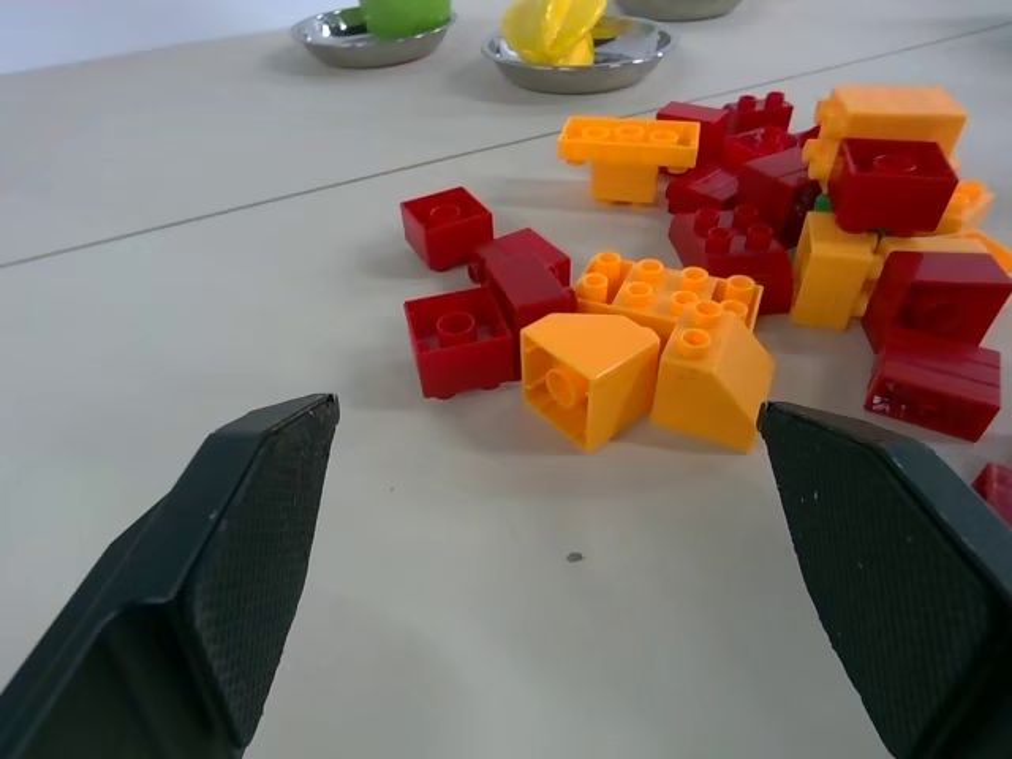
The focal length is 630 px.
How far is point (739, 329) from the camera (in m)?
0.18
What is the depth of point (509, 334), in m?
0.20
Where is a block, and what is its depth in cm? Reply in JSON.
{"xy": [589, 364], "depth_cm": 17.2}
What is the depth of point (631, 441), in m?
0.18
